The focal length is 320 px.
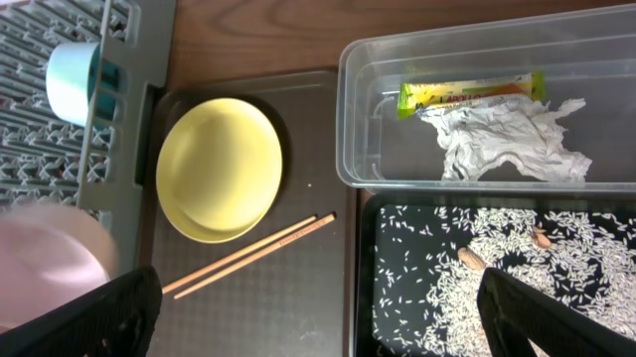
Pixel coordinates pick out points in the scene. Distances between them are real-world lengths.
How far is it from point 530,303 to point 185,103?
1.532ft

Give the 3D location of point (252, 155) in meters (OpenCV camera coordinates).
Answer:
(-0.079, -0.028, 0.411)

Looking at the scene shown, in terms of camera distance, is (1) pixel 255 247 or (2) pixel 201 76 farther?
(2) pixel 201 76

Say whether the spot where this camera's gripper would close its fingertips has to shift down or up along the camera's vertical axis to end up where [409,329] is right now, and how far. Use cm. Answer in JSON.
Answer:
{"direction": "down", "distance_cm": 12.2}

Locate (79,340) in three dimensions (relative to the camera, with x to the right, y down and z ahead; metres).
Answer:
(-0.048, 0.033, 0.065)

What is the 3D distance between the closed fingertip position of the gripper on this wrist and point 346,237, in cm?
26.8

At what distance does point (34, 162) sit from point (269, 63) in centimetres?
42.9

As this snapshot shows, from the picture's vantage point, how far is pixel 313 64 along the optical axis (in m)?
0.41

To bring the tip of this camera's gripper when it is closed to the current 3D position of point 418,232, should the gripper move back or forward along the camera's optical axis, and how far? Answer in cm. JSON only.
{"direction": "forward", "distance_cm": 24.5}

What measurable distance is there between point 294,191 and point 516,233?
0.24 metres

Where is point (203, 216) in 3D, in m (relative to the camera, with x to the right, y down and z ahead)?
(-0.147, 0.052, 0.423)

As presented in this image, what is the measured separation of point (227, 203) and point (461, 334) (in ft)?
0.99

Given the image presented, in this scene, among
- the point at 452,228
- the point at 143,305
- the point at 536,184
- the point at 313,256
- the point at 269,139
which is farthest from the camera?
the point at 269,139

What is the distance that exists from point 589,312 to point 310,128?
12.89 inches

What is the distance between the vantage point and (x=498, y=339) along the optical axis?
3.37 inches

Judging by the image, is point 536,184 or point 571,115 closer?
point 536,184

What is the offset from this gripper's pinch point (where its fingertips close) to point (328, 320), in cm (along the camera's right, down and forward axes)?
(1.5, 12.3, 25.7)

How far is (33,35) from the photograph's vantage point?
462mm

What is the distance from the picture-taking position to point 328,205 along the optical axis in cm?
37.3

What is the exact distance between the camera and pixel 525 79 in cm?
30.5

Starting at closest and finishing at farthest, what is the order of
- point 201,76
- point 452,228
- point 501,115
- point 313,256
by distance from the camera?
point 501,115
point 452,228
point 313,256
point 201,76

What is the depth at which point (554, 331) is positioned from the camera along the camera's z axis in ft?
0.22

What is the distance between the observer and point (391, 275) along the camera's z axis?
342mm

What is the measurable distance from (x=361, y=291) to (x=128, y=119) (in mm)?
367

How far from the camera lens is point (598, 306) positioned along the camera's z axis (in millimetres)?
283

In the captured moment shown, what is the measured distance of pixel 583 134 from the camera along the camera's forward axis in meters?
0.30

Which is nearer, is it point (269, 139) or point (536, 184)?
point (536, 184)
